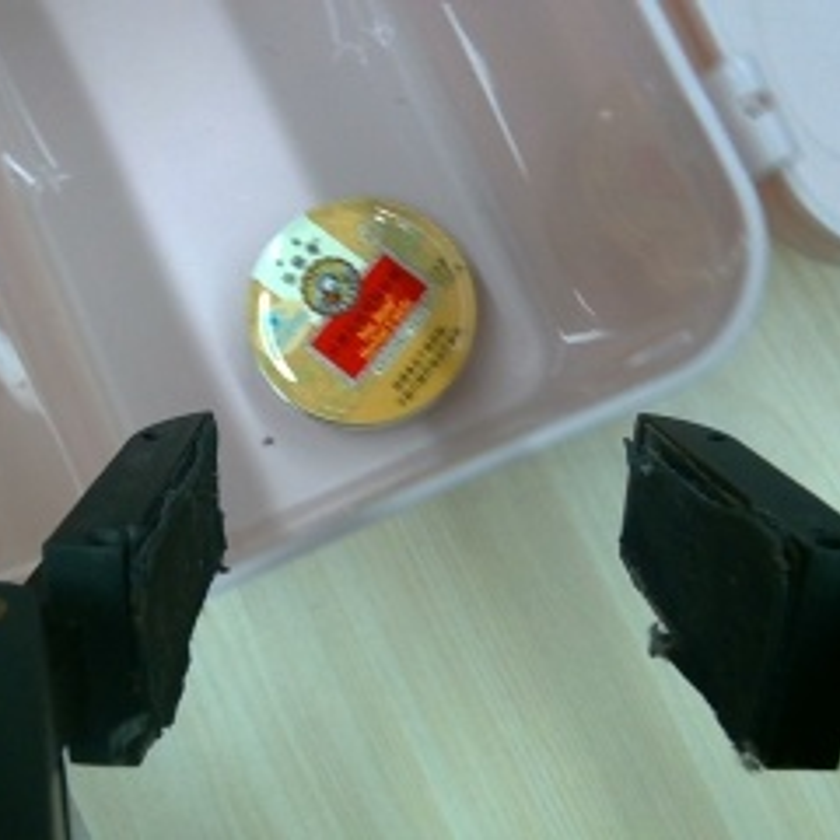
What's the round gold candy tin's width? In inches, please. Leave out the unit. 2.7
How far does the round gold candy tin lie from the point of view of this shot? In inches, please. Leave out the unit. 9.1
